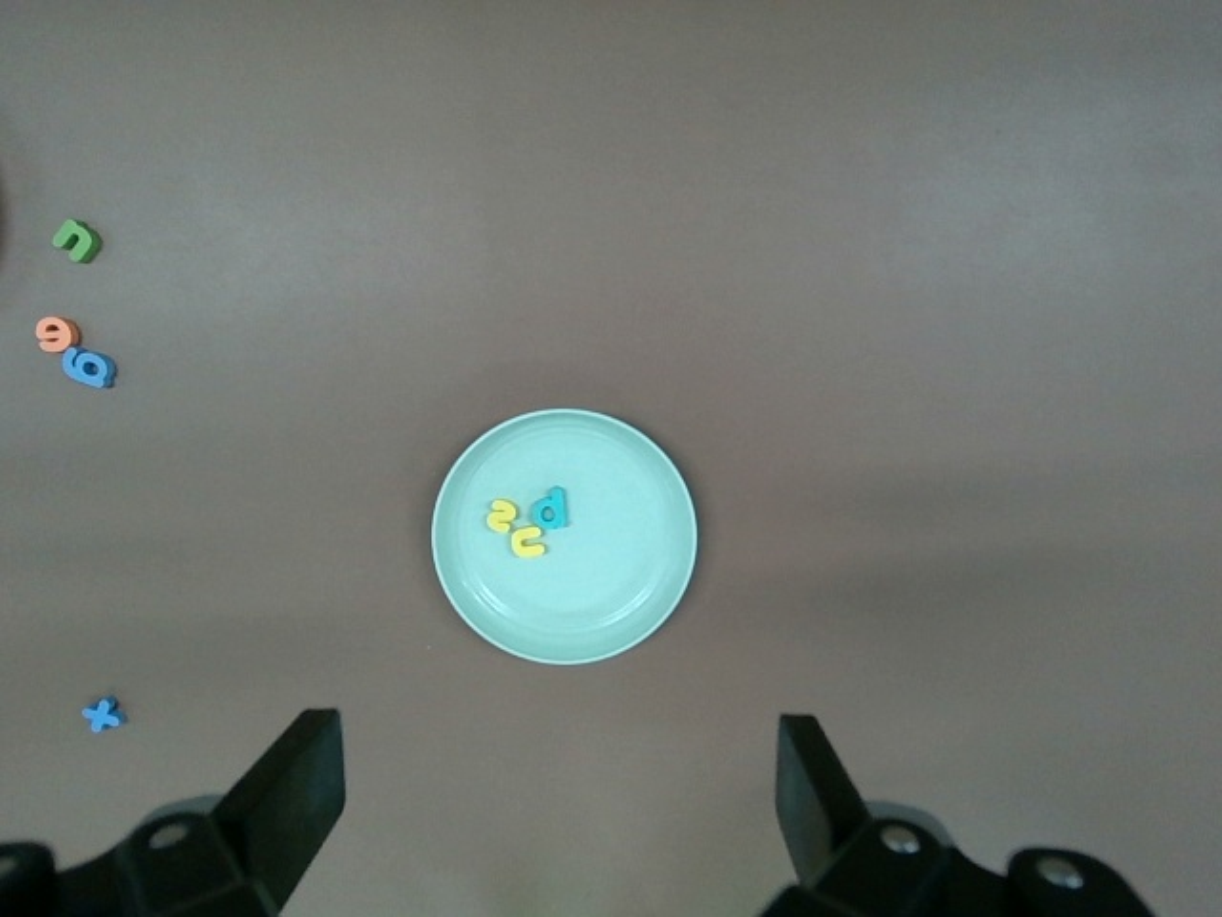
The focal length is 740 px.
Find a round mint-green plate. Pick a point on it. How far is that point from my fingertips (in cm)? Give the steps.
Where the fingertips would meet: at (567, 730), depth ≈ 16.4 cm
Round mint-green plate: at (608, 577), depth ≈ 58.1 cm
Forward = object depth - fingertip depth = 58.1 - 16.4 = 41.7 cm
Right of the fingertips ≈ 0.5 cm
Down from the fingertips ≈ 3.1 cm
Straight-line distance = √(forward² + right² + down²) = √(41.7² + 0.5² + 3.1²) = 41.8 cm
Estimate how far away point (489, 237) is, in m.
0.539
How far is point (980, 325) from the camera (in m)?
0.555
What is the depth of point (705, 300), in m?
0.549
